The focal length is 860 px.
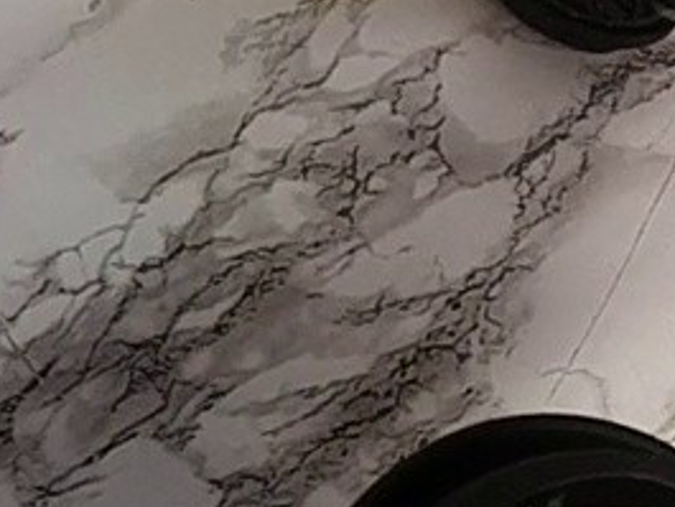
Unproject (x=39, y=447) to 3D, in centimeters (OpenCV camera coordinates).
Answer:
(-8.2, 5.1, 22.1)

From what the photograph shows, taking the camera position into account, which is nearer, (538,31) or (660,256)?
(660,256)

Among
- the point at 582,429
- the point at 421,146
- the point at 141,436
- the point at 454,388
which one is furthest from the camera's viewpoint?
the point at 421,146

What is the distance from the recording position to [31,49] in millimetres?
266

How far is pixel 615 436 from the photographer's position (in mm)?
132

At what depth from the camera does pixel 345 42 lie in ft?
0.961

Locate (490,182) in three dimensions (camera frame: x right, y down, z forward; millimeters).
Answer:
(51, -24, 284)

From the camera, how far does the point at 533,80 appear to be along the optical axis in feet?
1.003

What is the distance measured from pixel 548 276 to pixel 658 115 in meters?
0.091

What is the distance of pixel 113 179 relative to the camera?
0.837 ft

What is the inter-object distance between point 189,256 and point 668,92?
198mm

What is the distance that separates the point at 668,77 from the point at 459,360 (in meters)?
0.156

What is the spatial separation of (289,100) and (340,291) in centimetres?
6.7

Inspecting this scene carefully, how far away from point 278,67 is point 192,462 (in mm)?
132

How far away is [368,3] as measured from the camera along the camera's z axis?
0.991 ft

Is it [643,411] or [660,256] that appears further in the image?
[660,256]

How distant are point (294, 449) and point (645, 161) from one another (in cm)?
16.9

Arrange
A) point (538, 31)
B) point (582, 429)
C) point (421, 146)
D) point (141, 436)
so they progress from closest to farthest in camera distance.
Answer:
point (582, 429) → point (141, 436) → point (421, 146) → point (538, 31)

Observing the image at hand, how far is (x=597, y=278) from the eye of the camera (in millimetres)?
280

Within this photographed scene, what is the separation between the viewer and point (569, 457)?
0.401ft

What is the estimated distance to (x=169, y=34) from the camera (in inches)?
10.99

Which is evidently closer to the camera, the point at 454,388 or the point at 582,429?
the point at 582,429

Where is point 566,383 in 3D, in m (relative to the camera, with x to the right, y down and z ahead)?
(0.072, 0.041, 0.262)
